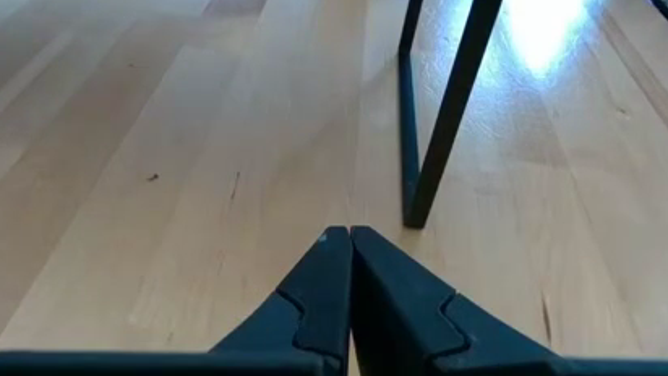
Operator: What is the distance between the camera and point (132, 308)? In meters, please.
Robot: 0.23
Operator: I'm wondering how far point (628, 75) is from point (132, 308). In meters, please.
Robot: 0.45
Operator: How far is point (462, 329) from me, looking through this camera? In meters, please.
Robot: 0.07
